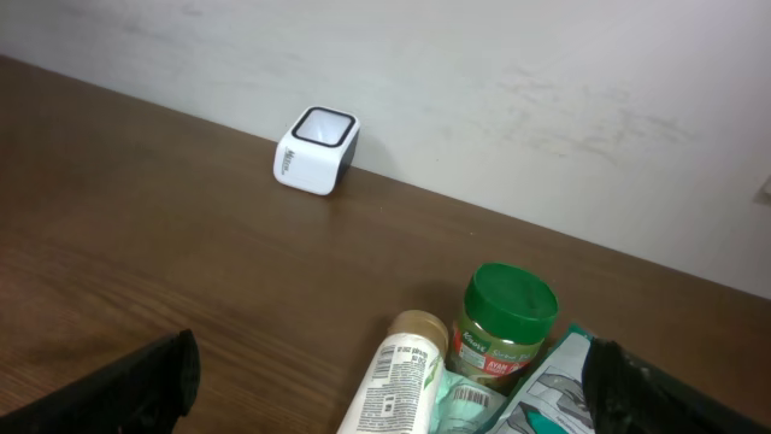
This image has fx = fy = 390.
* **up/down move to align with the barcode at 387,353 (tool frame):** 12.7 centimeters down.
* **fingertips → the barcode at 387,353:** 18.4 centimeters.
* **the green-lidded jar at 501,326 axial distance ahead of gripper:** 14.2 centimeters.
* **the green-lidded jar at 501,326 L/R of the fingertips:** Right.
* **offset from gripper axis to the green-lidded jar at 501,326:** 8.2 centimeters to the right, 11.0 centimeters down.
